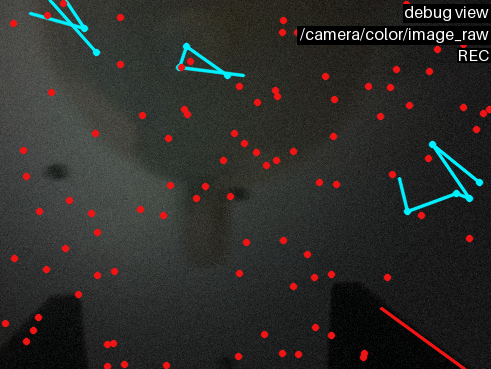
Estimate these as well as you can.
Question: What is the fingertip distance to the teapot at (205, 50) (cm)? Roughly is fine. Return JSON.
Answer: {"answer_cm": 12}

